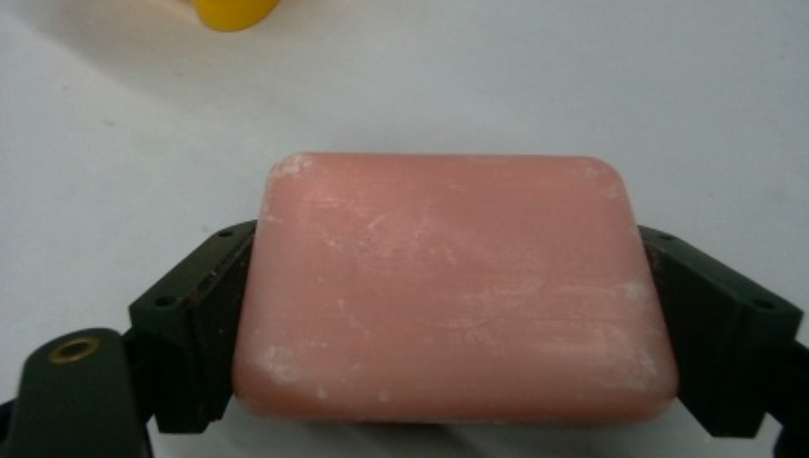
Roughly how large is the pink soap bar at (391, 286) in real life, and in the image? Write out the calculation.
Actual size ~ 7.2 cm
Opposite edges: (246, 285), (654, 290)
Size in the image = sqrt((654 - 246)**2 + (290 - 285)**2) = 408 px
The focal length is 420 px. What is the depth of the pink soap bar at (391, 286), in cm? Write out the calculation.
Distance from the camera = focal length * actual size / size in the image = 420 * 7.2 / 408 = 7.4 cm
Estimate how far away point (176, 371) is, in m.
0.06
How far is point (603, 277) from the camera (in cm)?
7.2
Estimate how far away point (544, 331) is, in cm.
6.7
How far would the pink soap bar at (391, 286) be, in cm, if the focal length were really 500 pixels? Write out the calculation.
Distance from the camera = focal length * actual size / size in the image = 500 * 7.2 / 408 = 8.8 cm
